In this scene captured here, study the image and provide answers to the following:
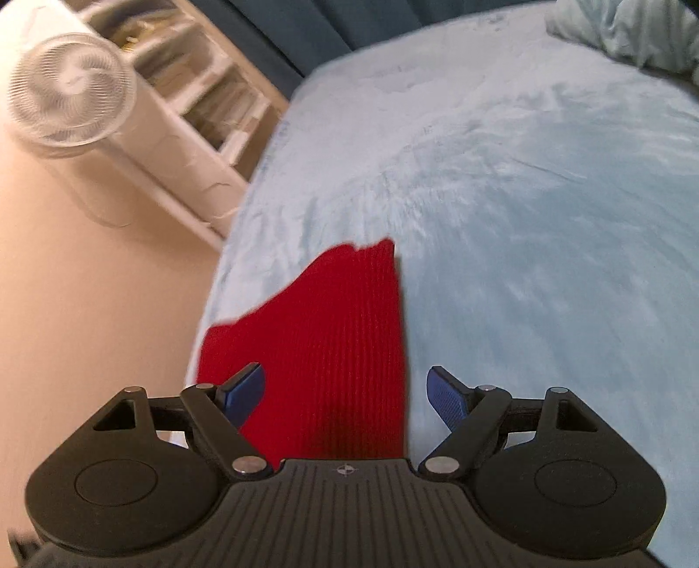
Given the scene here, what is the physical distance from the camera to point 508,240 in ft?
1.10

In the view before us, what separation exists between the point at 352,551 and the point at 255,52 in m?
1.35

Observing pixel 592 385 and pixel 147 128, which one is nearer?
pixel 592 385

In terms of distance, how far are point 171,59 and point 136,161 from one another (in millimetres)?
413

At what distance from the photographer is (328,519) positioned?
4.4cm

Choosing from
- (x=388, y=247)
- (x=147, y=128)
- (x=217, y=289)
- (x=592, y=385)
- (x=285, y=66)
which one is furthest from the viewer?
(x=285, y=66)

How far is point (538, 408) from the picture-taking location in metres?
0.08

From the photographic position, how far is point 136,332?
80.5 centimetres

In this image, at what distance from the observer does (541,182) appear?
345mm

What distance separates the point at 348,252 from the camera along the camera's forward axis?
40.2cm

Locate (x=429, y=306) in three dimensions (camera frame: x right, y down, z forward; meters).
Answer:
(0.090, 0.015, 0.345)

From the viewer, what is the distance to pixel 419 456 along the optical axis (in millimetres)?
264

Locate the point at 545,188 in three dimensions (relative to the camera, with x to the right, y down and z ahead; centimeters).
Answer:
(24.8, -13.0, 33.9)

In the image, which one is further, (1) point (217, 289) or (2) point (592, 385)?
(1) point (217, 289)

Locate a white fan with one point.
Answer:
[70, 87]

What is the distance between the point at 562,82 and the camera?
414 millimetres

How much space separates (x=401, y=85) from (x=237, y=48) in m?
0.75

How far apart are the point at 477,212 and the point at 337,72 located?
849 millimetres
